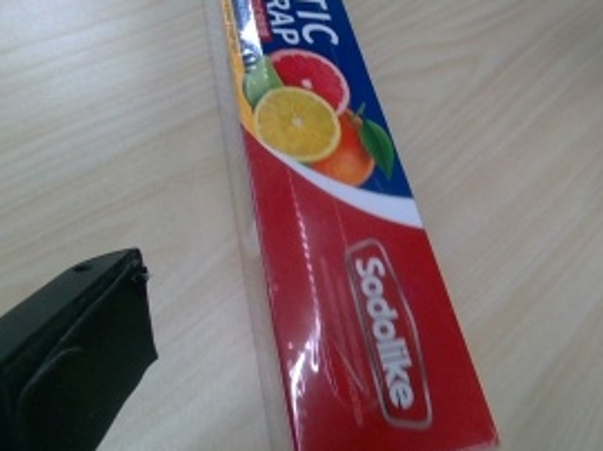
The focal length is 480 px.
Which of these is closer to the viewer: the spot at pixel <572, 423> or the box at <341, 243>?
The box at <341, 243>.
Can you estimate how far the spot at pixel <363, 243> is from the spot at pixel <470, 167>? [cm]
12 cm or so.
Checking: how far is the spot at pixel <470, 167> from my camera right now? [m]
I'd say 0.23 m.
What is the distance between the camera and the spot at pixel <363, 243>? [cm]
The spot at pixel <363, 243> sits about 14 cm away.
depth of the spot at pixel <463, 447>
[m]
It's roughly 0.12 m from the lens.
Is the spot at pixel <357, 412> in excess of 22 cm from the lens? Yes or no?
no
